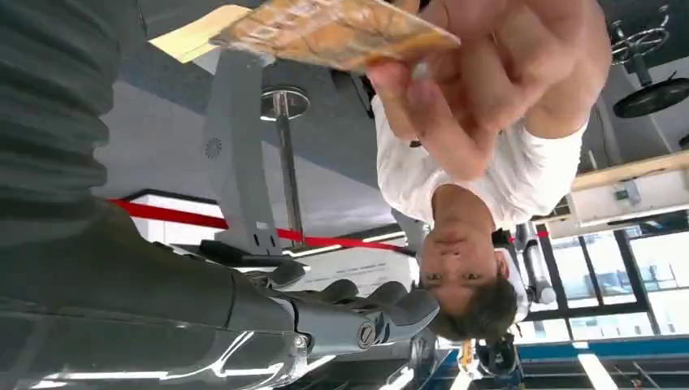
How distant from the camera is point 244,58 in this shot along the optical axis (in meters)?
1.58

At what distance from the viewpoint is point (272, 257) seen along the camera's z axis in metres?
1.37

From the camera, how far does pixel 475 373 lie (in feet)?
5.95

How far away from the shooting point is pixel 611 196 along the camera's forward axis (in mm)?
2252
